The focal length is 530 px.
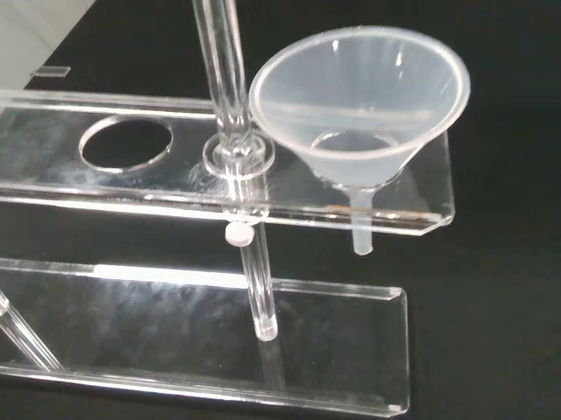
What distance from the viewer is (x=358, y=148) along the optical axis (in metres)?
0.24

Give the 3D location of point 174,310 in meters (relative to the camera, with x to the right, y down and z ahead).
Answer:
(-0.082, 0.075, 0.406)

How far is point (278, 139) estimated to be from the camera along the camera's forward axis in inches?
8.06

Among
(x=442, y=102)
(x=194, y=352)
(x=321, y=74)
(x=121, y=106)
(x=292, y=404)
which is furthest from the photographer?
(x=194, y=352)

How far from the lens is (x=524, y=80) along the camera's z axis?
0.59 metres

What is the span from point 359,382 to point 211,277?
14.1 centimetres

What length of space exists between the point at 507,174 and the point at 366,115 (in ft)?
0.96

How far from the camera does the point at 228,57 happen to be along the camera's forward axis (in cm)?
21.9

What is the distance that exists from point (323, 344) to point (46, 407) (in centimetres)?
19.2

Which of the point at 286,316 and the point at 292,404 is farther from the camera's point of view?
the point at 286,316

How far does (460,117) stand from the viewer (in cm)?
55.4

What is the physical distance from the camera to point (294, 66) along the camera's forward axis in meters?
0.24

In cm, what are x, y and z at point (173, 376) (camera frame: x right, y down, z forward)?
(-7.5, 11.4, 37.0)

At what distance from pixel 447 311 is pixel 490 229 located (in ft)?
0.31

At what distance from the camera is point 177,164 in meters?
0.25

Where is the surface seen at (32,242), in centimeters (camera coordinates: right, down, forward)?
(-21.6, 2.8, 46.7)

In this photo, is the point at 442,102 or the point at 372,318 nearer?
the point at 442,102

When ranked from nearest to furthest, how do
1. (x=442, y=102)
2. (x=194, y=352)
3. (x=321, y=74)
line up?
1. (x=442, y=102)
2. (x=321, y=74)
3. (x=194, y=352)

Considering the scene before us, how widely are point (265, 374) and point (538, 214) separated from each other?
0.27m

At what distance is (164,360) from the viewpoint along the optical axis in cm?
37.8

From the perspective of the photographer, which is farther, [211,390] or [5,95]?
[211,390]

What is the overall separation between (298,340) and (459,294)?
127 millimetres

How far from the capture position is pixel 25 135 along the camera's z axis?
0.904 feet
